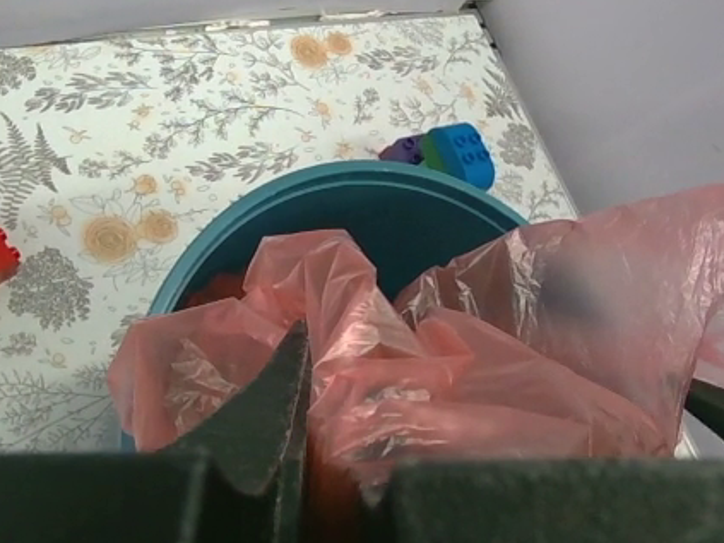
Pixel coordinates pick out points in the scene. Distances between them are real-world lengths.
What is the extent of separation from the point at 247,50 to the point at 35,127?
21.7 cm

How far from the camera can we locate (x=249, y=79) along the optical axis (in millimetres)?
628

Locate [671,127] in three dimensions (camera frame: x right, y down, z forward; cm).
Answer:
(32.2, -15.0, 70.8)

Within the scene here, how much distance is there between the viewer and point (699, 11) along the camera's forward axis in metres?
0.657

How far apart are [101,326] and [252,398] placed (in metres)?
0.432

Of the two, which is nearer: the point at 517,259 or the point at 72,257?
the point at 517,259

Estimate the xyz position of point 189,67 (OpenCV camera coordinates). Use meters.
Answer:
(-0.158, -0.186, 0.602)

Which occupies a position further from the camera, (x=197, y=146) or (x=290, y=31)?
(x=290, y=31)

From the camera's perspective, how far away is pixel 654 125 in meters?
0.722

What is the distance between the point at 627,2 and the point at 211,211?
19.20 inches

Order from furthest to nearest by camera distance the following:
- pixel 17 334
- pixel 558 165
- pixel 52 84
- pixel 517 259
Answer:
pixel 558 165 → pixel 52 84 → pixel 17 334 → pixel 517 259

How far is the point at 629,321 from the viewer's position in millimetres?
189

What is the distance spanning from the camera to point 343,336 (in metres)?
0.137

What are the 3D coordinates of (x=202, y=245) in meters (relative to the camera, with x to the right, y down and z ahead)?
(-0.060, -0.010, 0.248)

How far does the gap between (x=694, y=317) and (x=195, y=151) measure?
473 mm

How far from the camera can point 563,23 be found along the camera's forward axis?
76.9cm

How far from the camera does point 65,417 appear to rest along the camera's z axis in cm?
45.9

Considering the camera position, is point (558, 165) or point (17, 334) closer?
point (17, 334)

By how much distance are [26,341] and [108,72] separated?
0.243 m

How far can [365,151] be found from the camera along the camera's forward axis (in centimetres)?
66.4

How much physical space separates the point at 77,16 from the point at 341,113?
0.256m

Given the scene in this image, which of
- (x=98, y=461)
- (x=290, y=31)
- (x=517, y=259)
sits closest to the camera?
(x=98, y=461)

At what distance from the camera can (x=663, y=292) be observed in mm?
188
